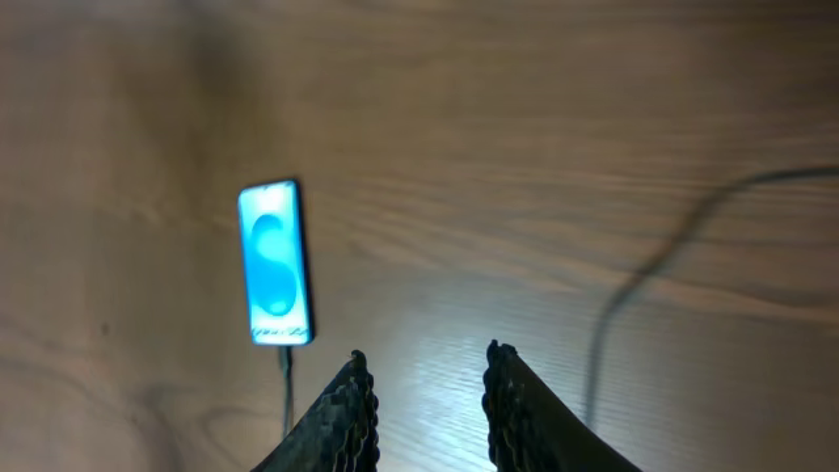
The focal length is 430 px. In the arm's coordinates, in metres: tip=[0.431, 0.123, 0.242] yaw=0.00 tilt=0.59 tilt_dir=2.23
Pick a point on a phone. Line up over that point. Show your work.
Phone: at (269, 202)
Going straight down, the gripper lands at: (540, 287)
Offset right in the image ≈ -0.253 m
Offset up in the image ≈ 0.073 m
Image right, in the arm's axes = (cos(yaw), sin(yaw)) = (cos(0.00), sin(0.00)) = (1.000, 0.000)
Image up, in the arm's axes = (-sin(yaw), cos(yaw)) = (0.000, 1.000)
Move = offset right × image right + offset up × image up = -0.253 × (1.000, 0.000) + 0.073 × (0.000, 1.000) = (-0.253, 0.073) m
Target = tip + move = (0.431, 0.123) + (-0.253, 0.073) = (0.178, 0.196) m
Length of the move = √((-0.253)² + 0.073²) = 0.263 m
Lined up already (within 0.02 m)? 0.263 ≥ 0.02, so no
